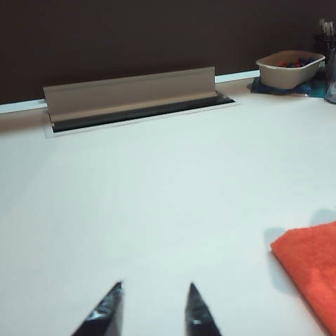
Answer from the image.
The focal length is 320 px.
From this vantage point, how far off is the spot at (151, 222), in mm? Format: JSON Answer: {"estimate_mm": 358}
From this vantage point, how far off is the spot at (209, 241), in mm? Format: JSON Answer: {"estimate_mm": 329}
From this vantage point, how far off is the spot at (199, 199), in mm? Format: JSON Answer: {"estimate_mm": 390}
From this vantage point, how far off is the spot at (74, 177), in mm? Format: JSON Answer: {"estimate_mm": 445}
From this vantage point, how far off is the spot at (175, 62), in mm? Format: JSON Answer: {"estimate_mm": 724}
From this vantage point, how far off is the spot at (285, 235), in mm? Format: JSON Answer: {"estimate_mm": 302}
